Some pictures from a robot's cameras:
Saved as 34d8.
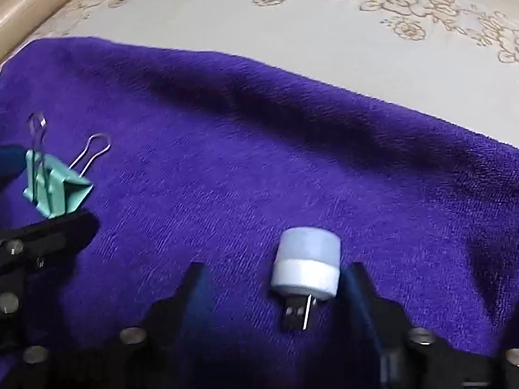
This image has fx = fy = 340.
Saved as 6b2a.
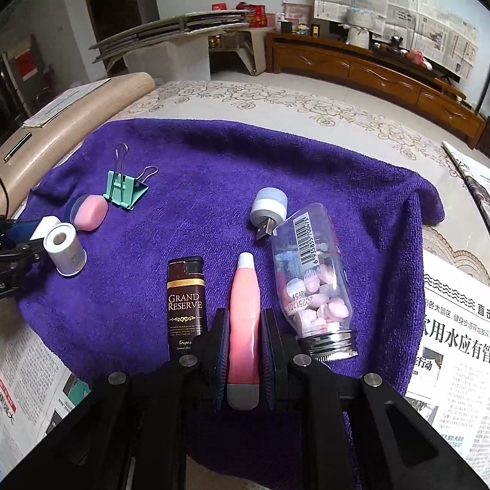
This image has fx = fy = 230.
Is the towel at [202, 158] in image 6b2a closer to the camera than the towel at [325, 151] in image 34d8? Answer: No
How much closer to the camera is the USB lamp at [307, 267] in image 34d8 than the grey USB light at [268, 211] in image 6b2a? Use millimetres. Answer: 32 millimeters
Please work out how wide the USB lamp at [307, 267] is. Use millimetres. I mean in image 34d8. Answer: Approx. 23 millimeters
